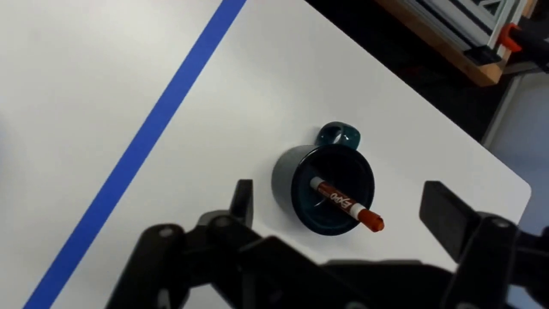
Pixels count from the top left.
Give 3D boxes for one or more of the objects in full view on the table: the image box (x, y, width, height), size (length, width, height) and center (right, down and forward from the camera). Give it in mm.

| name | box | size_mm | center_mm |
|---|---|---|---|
| dark teal mug | [271, 121, 103, 115] | [118, 100, 95] | [50, 26, 386] |

